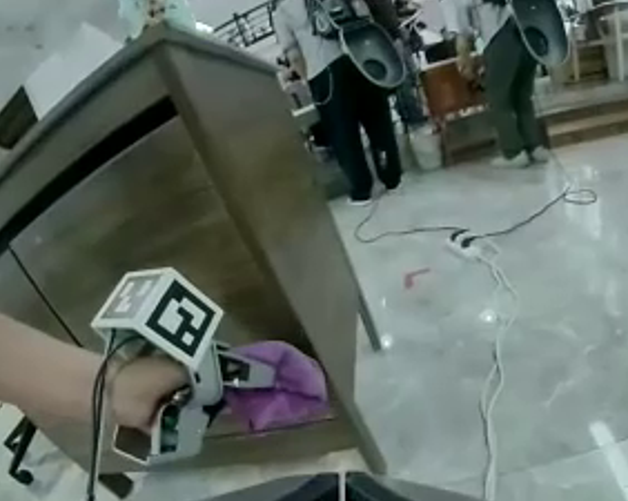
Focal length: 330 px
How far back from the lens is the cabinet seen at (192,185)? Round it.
In this image, the depth of the cabinet seen at (192,185) is roughly 14 in.
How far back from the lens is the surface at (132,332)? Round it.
In this image, the depth of the surface at (132,332) is roughly 10 in.
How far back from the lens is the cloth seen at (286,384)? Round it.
In this image, the depth of the cloth seen at (286,384) is roughly 15 in.
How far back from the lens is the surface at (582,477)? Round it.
In this image, the depth of the surface at (582,477) is roughly 15 in.
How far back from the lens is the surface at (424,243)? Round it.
In this image, the depth of the surface at (424,243) is roughly 56 in.
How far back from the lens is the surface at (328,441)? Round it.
In this image, the depth of the surface at (328,441) is roughly 20 in.
